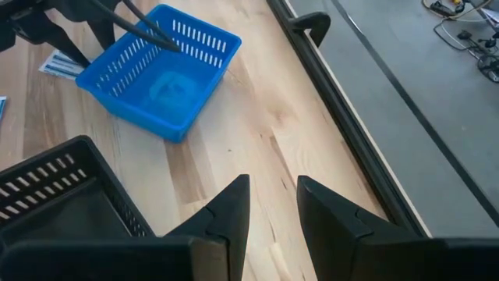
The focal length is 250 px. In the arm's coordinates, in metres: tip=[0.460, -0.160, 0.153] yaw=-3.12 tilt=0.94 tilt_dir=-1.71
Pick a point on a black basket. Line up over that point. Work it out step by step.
Black basket: at (66, 202)
Spot straight below the gripper: (225, 247)
Offset right in the picture ≈ -0.151 m
Offset up in the picture ≈ 0.032 m
Picture right, in the arm's axes = (cos(yaw), sin(yaw)) = (cos(-3.12), sin(-3.12)) = (-1.000, -0.022)
Picture up, in the arm's axes = (-sin(yaw), cos(yaw)) = (0.022, -1.000)
Move = offset right × picture right + offset up × picture up = -0.151 × (-1.000, -0.022) + 0.032 × (0.022, -1.000) = (0.152, -0.029) m
New position = tip + move = (0.460, -0.160) + (0.152, -0.029) = (0.612, -0.189) m
Distance to move = √(0.152² + (-0.029)²) = 0.155 m
Lined up to begin with (within 0.02 m)? 0.155 ≥ 0.02, so no
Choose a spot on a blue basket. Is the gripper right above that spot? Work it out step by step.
Blue basket: at (151, 83)
Spot straight below the gripper: (225, 247)
Offset right in the picture ≈ -0.106 m
Offset up in the picture ≈ 0.187 m
Picture right, in the arm's axes = (cos(yaw), sin(yaw)) = (cos(-3.12), sin(-3.12)) = (-1.000, -0.022)
Picture up, in the arm's axes = (-sin(yaw), cos(yaw)) = (0.022, -1.000)
Move = offset right × picture right + offset up × picture up = -0.106 × (-1.000, -0.022) + 0.187 × (0.022, -1.000) = (0.110, -0.185) m
New position = tip + move = (0.460, -0.160) + (0.110, -0.185) = (0.570, -0.345) m
Distance to move = √(0.110² + (-0.185)²) = 0.215 m
Lined up (within 0.02 m)? 0.215 ≥ 0.02, so no
